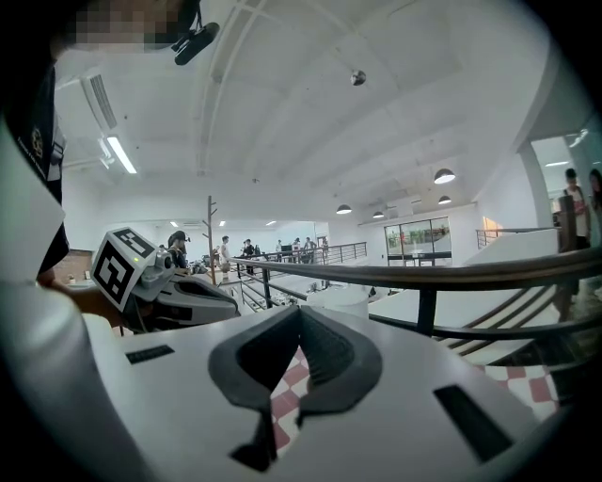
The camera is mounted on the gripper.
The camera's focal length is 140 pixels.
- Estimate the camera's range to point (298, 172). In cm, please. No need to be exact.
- 437 centimetres
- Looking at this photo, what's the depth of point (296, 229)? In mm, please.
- 5726 millimetres
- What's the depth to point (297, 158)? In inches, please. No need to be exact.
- 146 inches
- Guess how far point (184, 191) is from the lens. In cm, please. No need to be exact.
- 335 centimetres
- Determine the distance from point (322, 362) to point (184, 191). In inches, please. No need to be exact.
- 196 inches
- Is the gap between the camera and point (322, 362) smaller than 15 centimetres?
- yes
